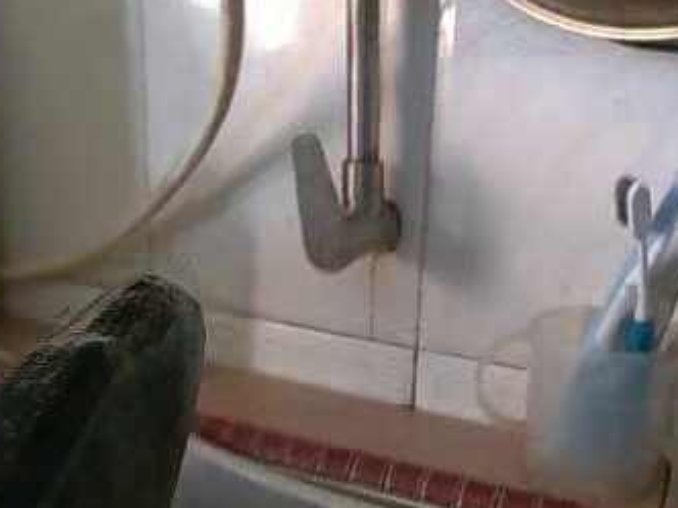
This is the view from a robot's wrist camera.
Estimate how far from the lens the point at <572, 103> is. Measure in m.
I'd estimate 0.401 meters.
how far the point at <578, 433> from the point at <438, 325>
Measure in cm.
11.4 centimeters or so.
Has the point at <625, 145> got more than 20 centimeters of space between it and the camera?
yes
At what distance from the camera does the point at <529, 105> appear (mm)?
The depth is 410 millimeters.
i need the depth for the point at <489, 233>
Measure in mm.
I'd say 434 millimeters.
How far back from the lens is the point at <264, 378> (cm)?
I'd say 51.3 centimeters.
